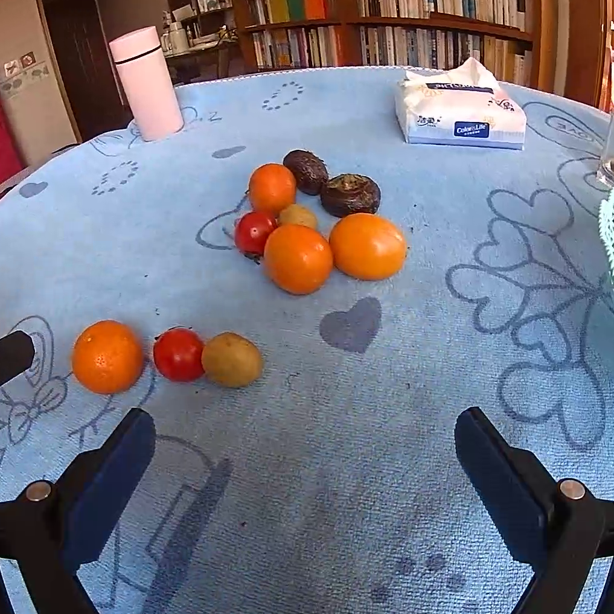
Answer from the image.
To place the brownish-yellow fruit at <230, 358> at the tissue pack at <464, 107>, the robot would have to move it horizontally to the right in the image.
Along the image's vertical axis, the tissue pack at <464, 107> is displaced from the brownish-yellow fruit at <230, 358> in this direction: up.
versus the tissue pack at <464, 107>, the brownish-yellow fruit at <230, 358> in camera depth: closer
